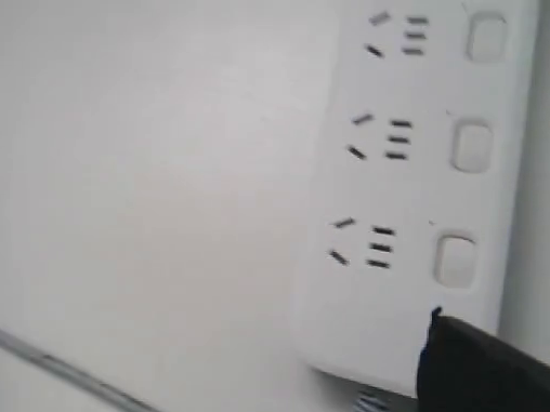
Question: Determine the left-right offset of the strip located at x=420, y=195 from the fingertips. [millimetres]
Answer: Around 80 millimeters right.

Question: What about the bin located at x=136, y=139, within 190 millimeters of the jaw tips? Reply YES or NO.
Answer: I can't find the bin in this picture.

